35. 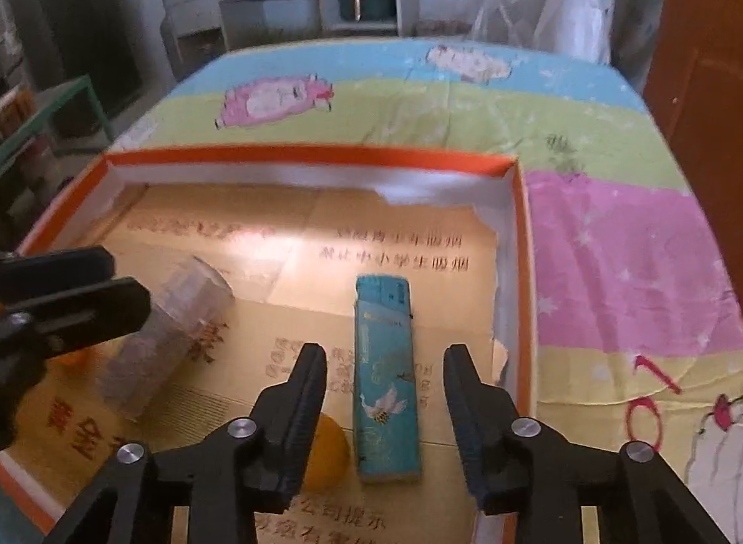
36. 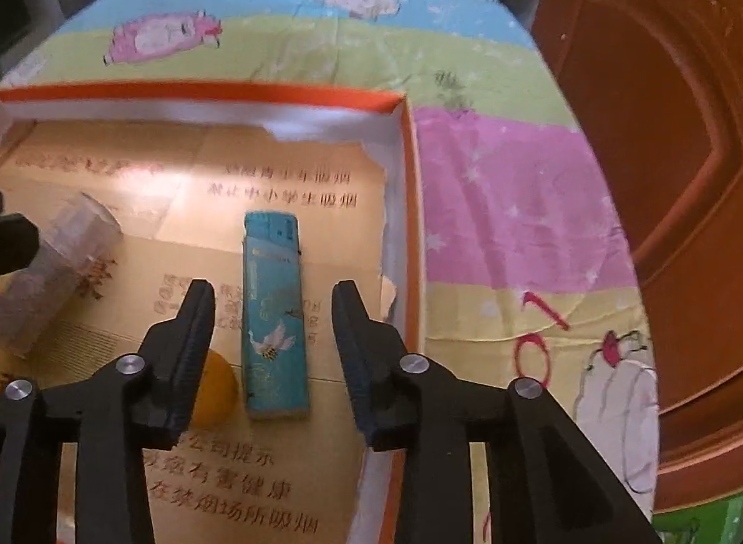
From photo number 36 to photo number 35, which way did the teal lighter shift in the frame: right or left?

right

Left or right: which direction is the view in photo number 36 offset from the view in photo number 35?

right

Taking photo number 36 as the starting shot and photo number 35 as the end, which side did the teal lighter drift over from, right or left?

left

